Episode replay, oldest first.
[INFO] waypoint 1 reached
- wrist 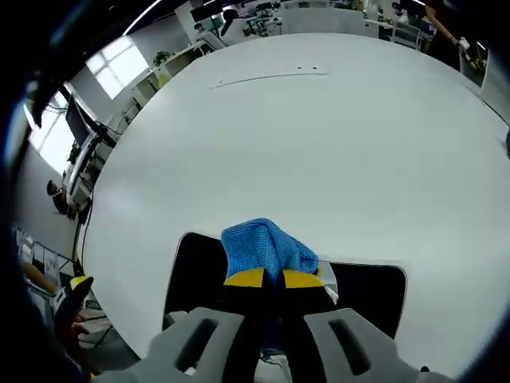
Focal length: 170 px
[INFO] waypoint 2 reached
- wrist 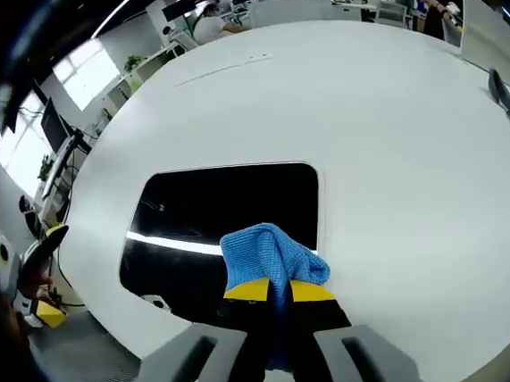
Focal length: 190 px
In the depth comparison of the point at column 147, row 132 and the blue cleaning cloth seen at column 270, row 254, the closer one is the blue cleaning cloth seen at column 270, row 254.
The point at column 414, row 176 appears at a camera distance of 13.5 cm.
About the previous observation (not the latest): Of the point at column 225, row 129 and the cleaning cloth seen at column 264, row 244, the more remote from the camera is the point at column 225, row 129.
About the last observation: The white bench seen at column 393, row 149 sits 15.7 cm from the camera.
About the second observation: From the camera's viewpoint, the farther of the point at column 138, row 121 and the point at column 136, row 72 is the point at column 136, row 72.
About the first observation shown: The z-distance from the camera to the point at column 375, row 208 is 13.3 cm.
